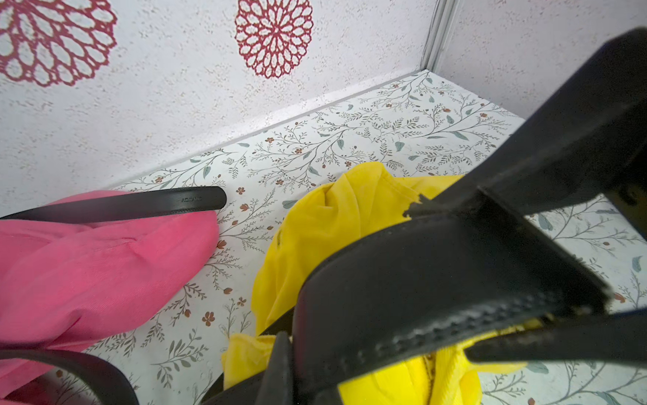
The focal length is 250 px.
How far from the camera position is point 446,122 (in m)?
0.55

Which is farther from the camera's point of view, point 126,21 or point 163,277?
point 126,21

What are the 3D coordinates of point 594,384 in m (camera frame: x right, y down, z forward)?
(0.279, 0.176, 0.282)

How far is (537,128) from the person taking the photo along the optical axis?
77mm

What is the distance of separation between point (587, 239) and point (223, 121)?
64.7 centimetres

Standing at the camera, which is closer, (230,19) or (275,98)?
(230,19)

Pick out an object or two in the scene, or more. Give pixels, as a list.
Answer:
- black stitched leather belt (406, 291)

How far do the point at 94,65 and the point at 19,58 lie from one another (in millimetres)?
84

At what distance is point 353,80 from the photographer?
2.125 ft

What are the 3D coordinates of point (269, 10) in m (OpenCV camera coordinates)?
(-0.101, -0.332, 0.455)

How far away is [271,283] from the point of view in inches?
12.34

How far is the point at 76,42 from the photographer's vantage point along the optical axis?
0.34 m

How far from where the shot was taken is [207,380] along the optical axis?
0.27 metres

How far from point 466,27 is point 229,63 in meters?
0.60

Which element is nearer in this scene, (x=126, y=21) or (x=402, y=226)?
(x=402, y=226)

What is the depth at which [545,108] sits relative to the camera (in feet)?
0.26

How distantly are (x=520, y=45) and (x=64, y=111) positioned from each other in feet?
2.97

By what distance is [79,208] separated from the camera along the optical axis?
0.33m
